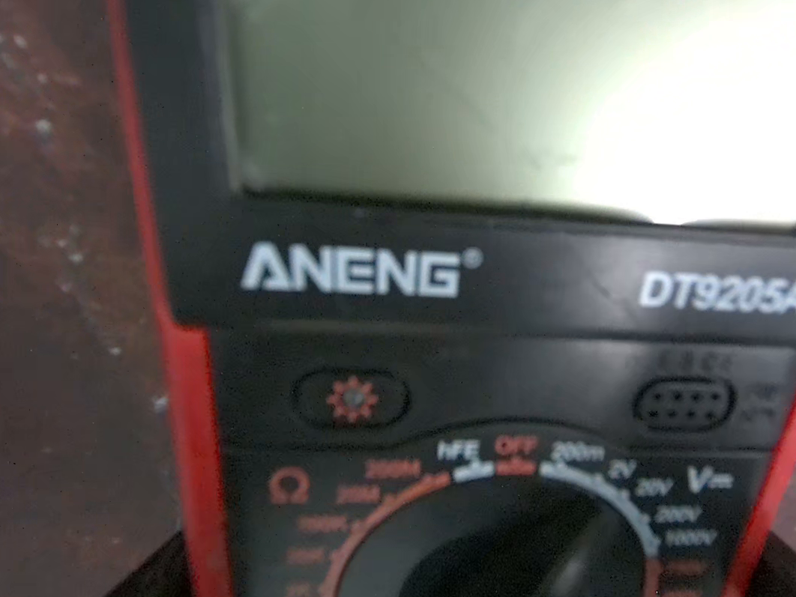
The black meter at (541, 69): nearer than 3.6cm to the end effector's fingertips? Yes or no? No.
